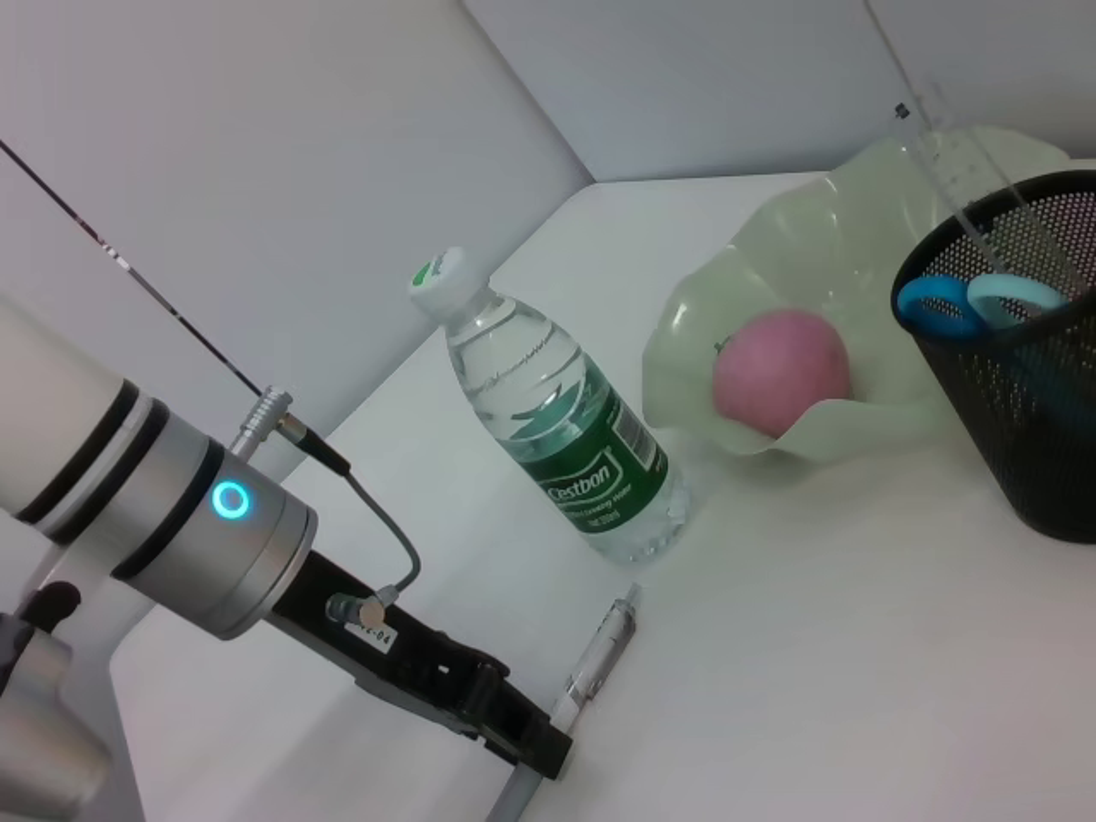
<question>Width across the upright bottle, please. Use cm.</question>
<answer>6.0 cm</answer>
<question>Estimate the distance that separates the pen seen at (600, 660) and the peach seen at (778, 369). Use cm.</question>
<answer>15.6 cm</answer>
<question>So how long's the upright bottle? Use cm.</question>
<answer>18.0 cm</answer>
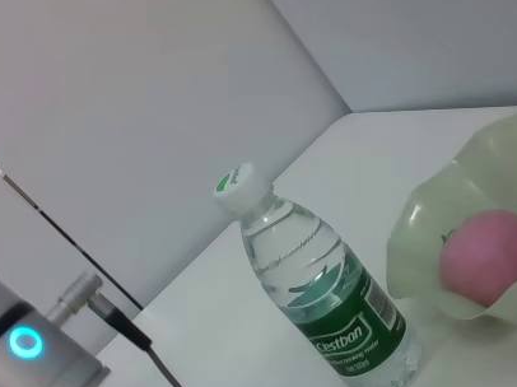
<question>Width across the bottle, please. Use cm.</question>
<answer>5.9 cm</answer>
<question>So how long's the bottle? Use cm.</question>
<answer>18.1 cm</answer>
